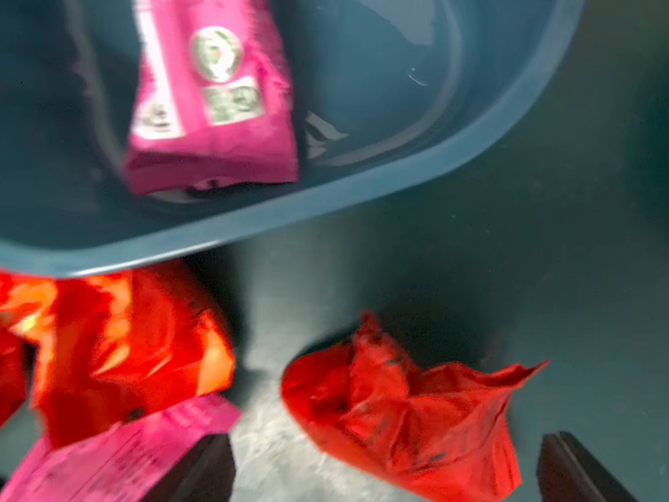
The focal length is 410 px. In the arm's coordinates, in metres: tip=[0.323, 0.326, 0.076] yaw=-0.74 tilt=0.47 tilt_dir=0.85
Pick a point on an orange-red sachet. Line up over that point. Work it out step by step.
Orange-red sachet: pixel (411, 425)
Where the gripper would land: (382, 439)
Error right in the picture ≈ 0.008 m
Error up in the picture ≈ 0.003 m
Picture right, in the arm's axes = (cos(yaw), sin(yaw)) = (cos(-0.74), sin(-0.74)) = (0.738, -0.674)
Picture up, in the arm's axes = (-sin(yaw), cos(yaw)) = (0.674, 0.738)
Move = error right × picture right + error up × picture up = 0.008 × (0.738, -0.674) + 0.003 × (0.674, 0.738) = (0.008, -0.003) m
New position = tip + move = (0.323, 0.326) + (0.008, -0.003) = (0.331, 0.323) m
Length of the move = √(0.008² + (-0.003)²) = 0.009 m
Lined up to begin with (within 0.02 m)? 0.009 < 0.02, so yes
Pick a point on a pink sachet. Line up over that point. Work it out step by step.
Pink sachet: pixel (211, 130)
Where the gripper would land: (382, 439)
Error right in the picture ≈ -0.053 m
Error up in the picture ≈ 0.082 m
Picture right, in the arm's axes = (cos(yaw), sin(yaw)) = (cos(-0.74), sin(-0.74)) = (0.738, -0.674)
Picture up, in the arm's axes = (-sin(yaw), cos(yaw)) = (0.674, 0.738)
Move = error right × picture right + error up × picture up = -0.053 × (0.738, -0.674) + 0.082 × (0.674, 0.738) = (0.016, 0.096) m
New position = tip + move = (0.323, 0.326) + (0.016, 0.096) = (0.339, 0.422) m
Length of the move = √(0.016² + 0.096²) = 0.097 m
Lined up to begin with (within 0.02 m)? 0.097 ≥ 0.02, so no
